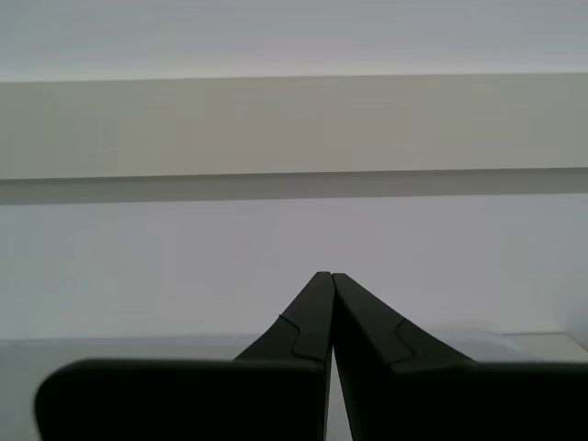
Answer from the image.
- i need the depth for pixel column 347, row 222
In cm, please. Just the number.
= 55.0
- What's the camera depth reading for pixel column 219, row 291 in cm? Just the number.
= 58.6
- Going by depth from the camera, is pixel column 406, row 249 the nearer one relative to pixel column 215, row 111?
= no
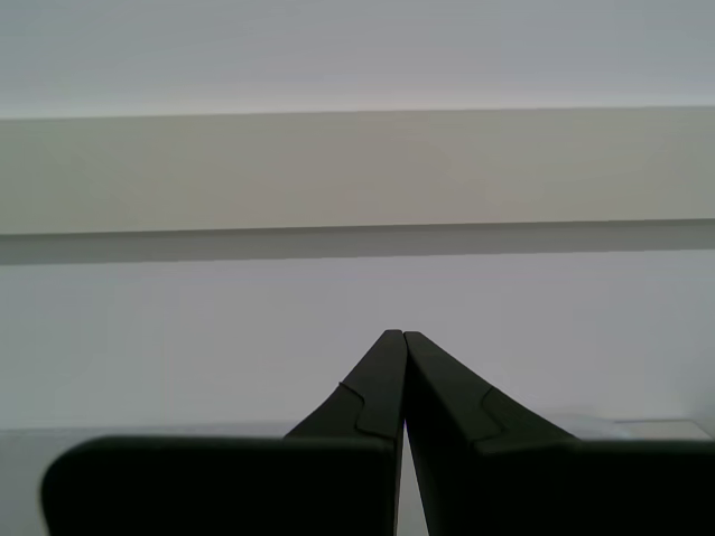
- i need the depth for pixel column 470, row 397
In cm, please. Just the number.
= 7.0
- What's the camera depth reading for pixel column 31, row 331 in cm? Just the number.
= 56.8
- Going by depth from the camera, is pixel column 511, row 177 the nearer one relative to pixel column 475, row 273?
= yes
